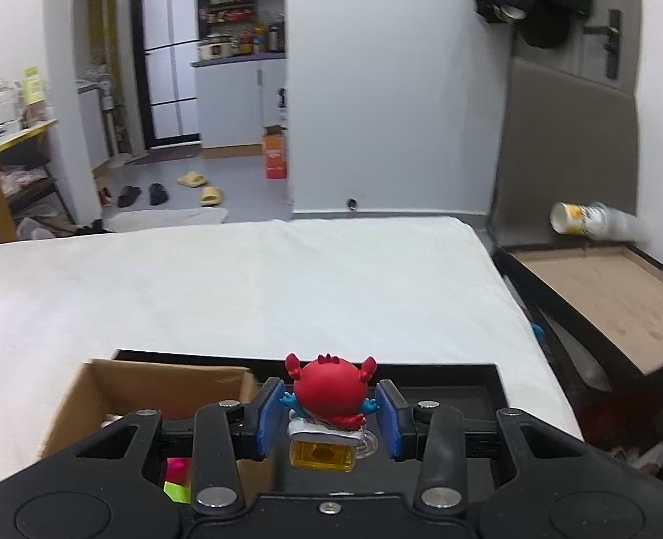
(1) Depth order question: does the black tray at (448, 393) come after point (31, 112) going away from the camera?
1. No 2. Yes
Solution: 1
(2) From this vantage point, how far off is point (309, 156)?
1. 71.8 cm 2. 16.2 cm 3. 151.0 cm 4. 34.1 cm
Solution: 3
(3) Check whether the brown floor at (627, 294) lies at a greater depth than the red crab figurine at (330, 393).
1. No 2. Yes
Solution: 2
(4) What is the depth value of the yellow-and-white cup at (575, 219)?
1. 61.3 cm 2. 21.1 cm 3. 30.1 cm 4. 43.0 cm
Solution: 1
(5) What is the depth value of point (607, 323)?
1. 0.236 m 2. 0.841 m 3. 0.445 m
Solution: 3
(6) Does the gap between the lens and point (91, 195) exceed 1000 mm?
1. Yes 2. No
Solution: 1
